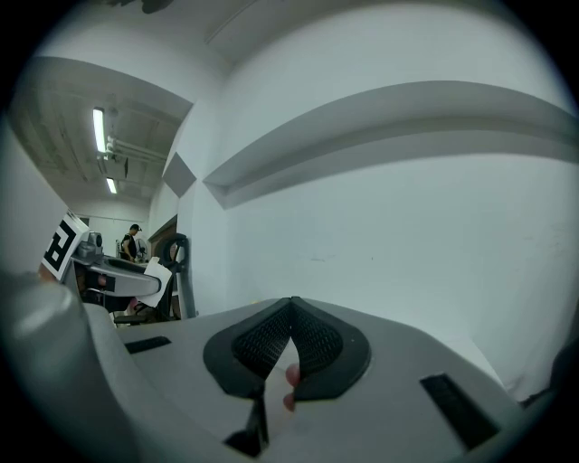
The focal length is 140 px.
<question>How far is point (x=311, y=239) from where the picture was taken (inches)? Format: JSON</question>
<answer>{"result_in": 18.5}</answer>
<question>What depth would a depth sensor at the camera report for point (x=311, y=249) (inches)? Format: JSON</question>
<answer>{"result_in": 18.4}</answer>
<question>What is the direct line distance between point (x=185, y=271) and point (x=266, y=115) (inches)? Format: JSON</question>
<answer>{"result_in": 33.7}</answer>
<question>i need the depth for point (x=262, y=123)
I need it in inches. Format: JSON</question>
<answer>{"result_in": 16.5}</answer>
